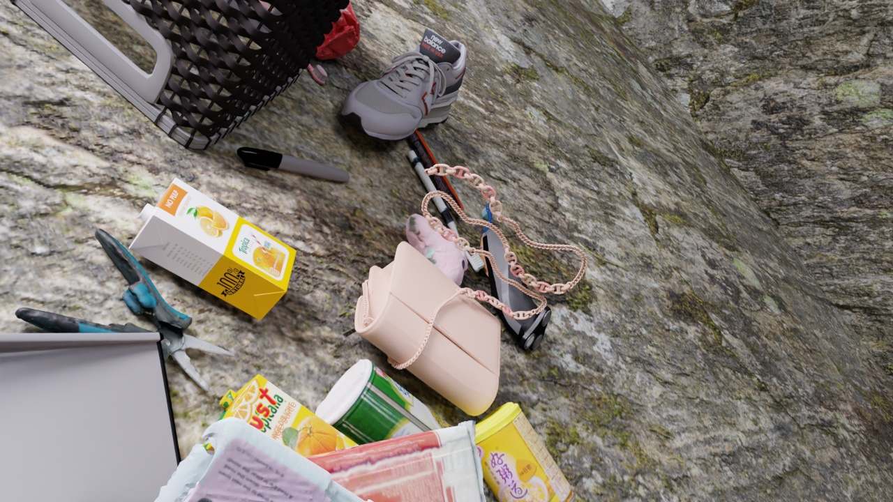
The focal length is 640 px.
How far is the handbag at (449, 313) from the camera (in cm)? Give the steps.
Edge pixels: (501, 204), (389, 363)
Actual size ≈ 18.3 cm
Apparent size = sqrt((501 - 389)^2 + (363 - 204)^2) = 194 px
Distance from the camera = focal length * actual size / apparent size = 640 * 18.3 / 194 = 60.4 cm
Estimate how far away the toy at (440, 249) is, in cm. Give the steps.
Edge pixels: (406, 221), (464, 272)
Actual size ≈ 8.9 cm
Apparent size = sqrt((464 - 406)^2 + (272 - 221)^2) = 77 px
Distance from the camera = focal length * actual size / apparent size = 640 * 8.9 / 77 = 74.0 cm
